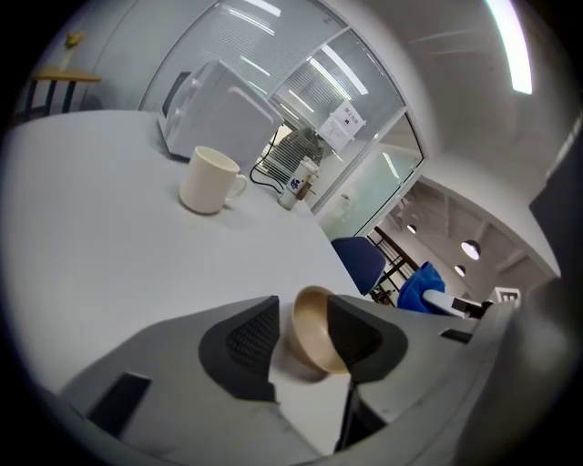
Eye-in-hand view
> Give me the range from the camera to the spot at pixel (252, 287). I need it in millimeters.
Around 176 mm
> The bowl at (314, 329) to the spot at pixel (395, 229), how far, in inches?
Around 194.0 in
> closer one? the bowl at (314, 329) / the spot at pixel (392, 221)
The bowl at (314, 329)
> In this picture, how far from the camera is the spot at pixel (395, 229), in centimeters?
Around 396.9 cm
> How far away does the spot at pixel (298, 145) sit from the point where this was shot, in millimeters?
Around 1140 mm
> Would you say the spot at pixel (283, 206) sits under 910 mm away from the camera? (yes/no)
Yes
